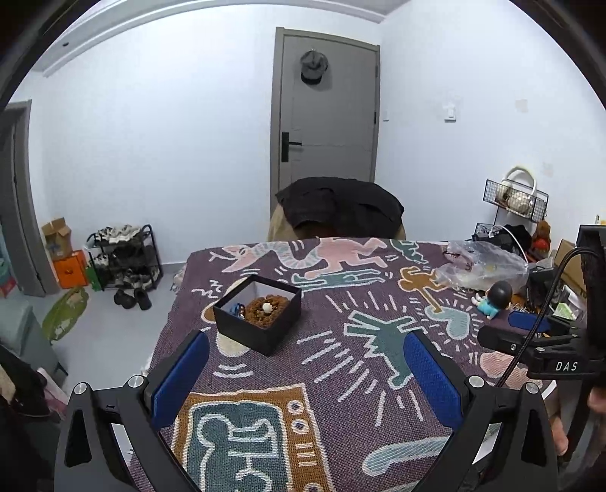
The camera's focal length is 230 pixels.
Please tell me the depth of the patterned tablecloth near (340,378) as seen from the camera. [centimetres] Number only.
Answer:
30.5
How far back from the lens is point (424,273) (centimetres)? Number only.
Answer:
57.5
Which lies at a shorter distance from the camera: point (490,293) or point (133,257)?
Answer:
point (490,293)
What's the distance to point (106,266) from the camera position (centimetres)? Number only.
Answer:
144.6
What's the distance from my viewpoint to point (465,348) (centimetres)? Number only.
Answer:
33.6
If I'm looking through this camera, how far away is point (364,207) (centimetres)? Number only.
Answer:
84.0
Point (286,124) is how far from the camera (centimetres)? Number only.
Answer:
153.9
